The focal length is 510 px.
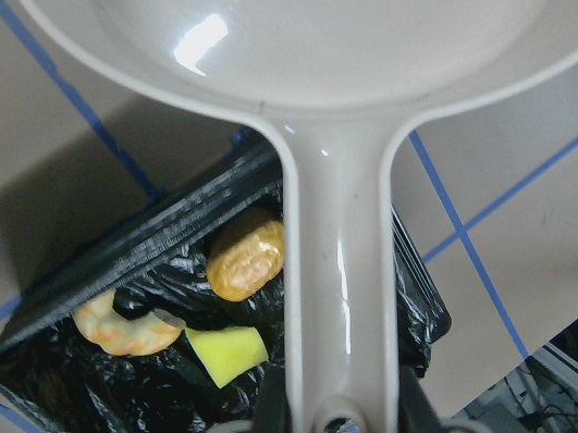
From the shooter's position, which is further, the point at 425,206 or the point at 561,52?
the point at 425,206

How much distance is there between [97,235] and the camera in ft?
1.483

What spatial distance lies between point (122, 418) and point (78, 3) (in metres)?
0.388

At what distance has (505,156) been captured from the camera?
0.557 meters

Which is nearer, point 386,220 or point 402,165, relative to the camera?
point 386,220

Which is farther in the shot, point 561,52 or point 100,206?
point 100,206

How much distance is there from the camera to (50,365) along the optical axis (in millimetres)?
424

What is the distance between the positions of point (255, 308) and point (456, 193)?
257 mm

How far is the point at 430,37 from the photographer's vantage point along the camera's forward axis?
0.202 meters

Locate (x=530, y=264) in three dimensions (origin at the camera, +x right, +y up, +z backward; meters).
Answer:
(0.300, -0.060, -0.620)

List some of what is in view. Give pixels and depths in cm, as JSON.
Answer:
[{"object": "dustpan", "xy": [322, 31], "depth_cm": 20.6}, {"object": "bin", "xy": [137, 254], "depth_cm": 36.8}]

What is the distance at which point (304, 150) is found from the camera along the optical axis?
0.152m

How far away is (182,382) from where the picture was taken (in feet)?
1.612

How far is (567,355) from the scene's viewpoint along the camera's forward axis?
51.38 inches

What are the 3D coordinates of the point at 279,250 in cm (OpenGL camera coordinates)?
(-0.8, -2.9, -42.8)

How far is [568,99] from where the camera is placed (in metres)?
0.559

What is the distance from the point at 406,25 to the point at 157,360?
390mm

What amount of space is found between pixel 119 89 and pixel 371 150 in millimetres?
330
